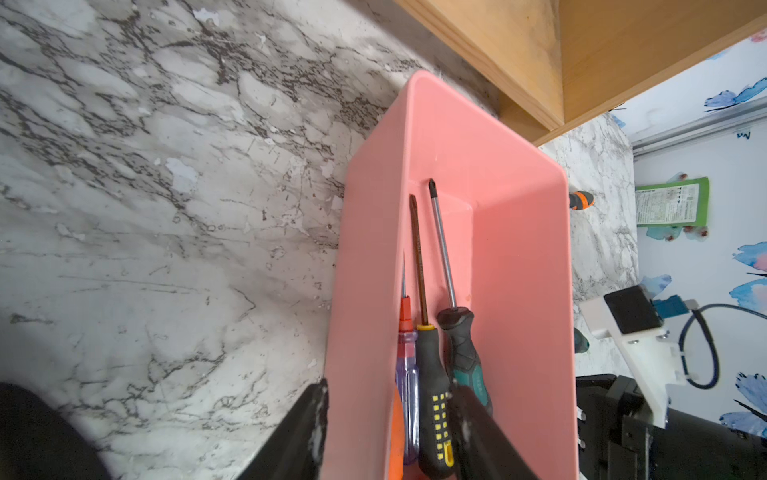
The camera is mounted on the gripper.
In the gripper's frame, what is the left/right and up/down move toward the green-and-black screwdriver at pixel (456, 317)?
5.1cm to the right, 4.5cm down
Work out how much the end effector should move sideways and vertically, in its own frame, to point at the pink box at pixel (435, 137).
3.1cm to the right, 6.7cm up
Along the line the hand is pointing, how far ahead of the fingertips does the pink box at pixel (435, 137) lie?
Approx. 11.7cm
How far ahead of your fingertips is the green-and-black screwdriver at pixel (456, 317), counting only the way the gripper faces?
Approx. 9.0cm
